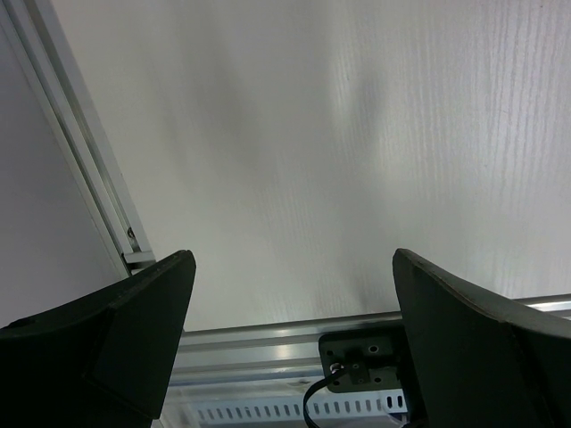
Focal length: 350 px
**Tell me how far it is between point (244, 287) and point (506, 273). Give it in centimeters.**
22.1 centimeters

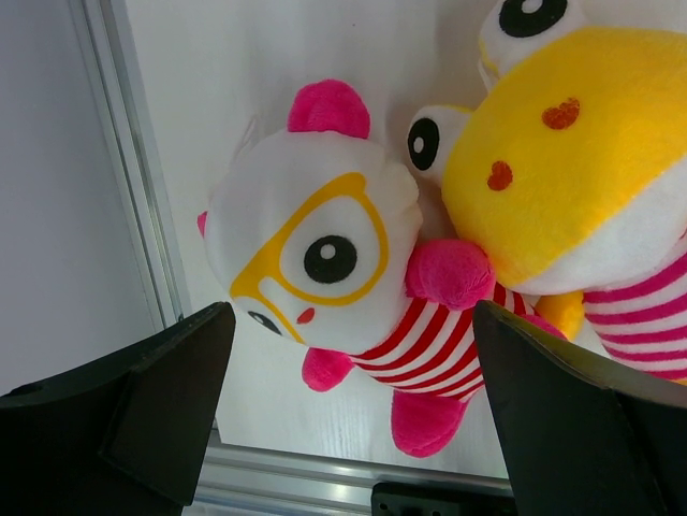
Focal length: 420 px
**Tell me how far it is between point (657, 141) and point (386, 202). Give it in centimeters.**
9.4 centimeters

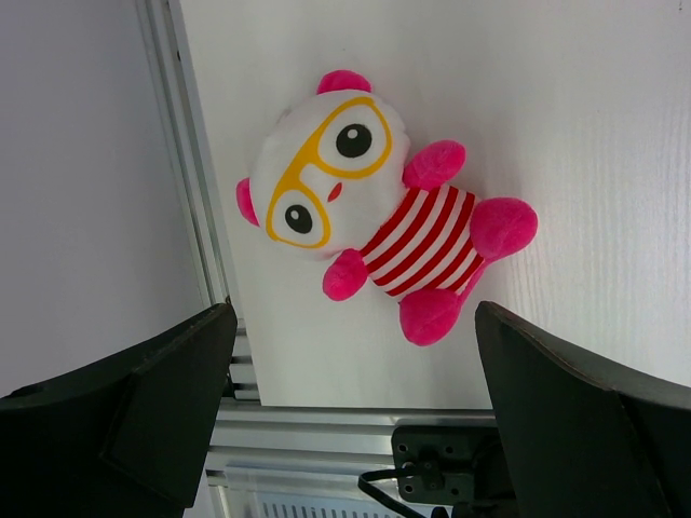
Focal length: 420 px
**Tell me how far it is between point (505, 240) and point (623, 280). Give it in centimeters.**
11.7 centimeters

